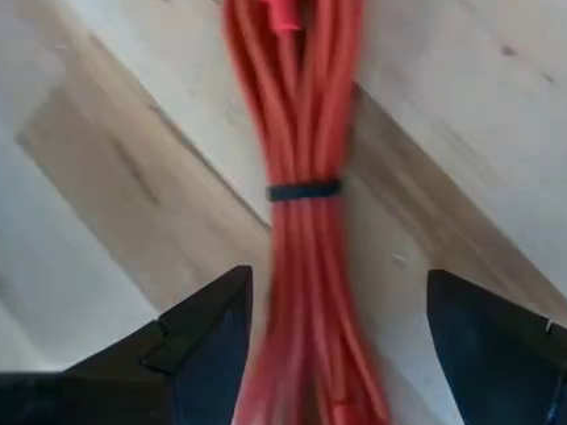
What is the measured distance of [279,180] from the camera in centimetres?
10.4

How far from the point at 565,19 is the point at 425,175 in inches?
1.75

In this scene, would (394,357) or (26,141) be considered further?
(26,141)

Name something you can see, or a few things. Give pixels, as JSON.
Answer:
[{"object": "red cable", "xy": [307, 213]}]

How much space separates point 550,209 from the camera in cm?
9.2

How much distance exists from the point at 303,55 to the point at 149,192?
56mm

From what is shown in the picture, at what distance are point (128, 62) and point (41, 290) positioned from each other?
0.242ft

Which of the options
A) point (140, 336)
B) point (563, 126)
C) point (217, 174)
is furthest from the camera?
point (217, 174)

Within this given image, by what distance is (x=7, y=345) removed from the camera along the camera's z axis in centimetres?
14.0

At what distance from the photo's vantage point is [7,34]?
13.1 cm

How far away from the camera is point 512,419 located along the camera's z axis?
6.8 cm

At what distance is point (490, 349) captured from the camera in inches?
2.93

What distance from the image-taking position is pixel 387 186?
10.1 cm

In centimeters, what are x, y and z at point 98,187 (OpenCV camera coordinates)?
(-5.3, -0.7, 12.6)

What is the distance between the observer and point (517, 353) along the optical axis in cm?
6.7

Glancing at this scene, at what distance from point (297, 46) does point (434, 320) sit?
0.073 meters

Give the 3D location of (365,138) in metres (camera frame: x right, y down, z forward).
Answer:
(0.020, -0.018, 0.102)

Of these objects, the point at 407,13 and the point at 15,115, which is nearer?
the point at 407,13
